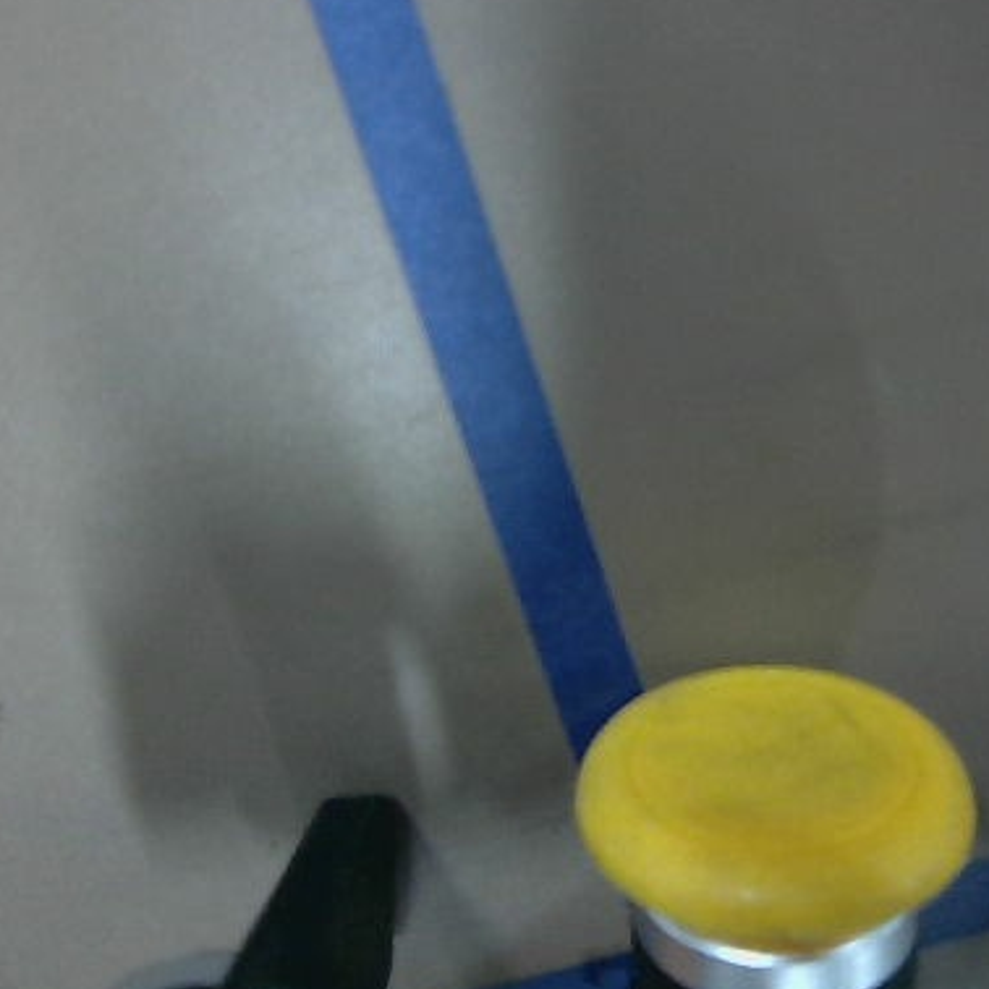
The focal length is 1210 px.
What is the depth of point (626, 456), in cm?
13.4
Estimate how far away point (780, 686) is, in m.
0.131
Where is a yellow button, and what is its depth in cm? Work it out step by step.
Pixel: (778, 809)
Edges: (579, 811), (971, 811)
Size in the image = 971 - 579 = 392 px
Actual size ≈ 3.8 cm
Distance from the camera = focal length × actual size / size in the image = 1210 × 3.8 / 392 = 11.7 cm
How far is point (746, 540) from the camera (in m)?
0.136
